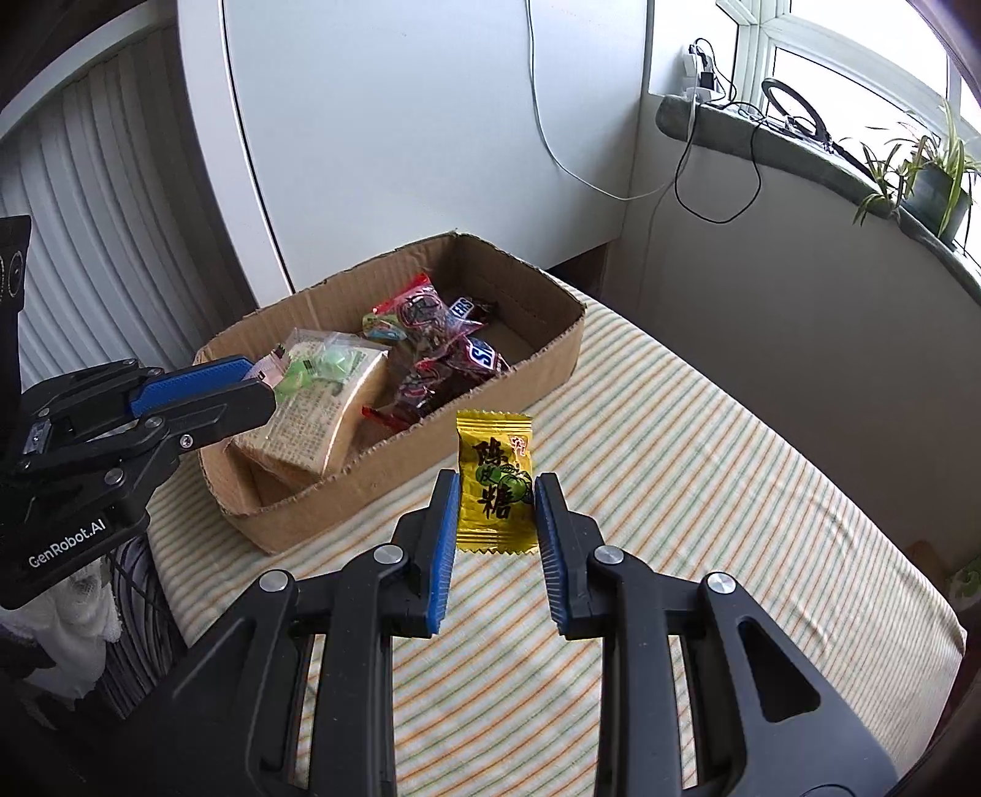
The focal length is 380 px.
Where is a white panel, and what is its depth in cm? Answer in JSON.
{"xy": [398, 122], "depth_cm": 30.9}
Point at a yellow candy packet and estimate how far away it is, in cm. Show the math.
Position in the image: (496, 484)
Opposite edges: (497, 412), (497, 553)
Apparent size = 553 - 412 = 141 px
Physical size ≈ 4.7 cm
Distance from the camera = focal length · physical size / apparent size = 380 · 4.7 / 141 = 12.7 cm
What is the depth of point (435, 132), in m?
0.342
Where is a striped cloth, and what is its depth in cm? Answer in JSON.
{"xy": [674, 478], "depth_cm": 22.9}
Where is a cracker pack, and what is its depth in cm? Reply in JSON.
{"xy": [319, 404], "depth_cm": 21.8}
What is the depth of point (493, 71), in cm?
32.4
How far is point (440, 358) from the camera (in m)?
0.249
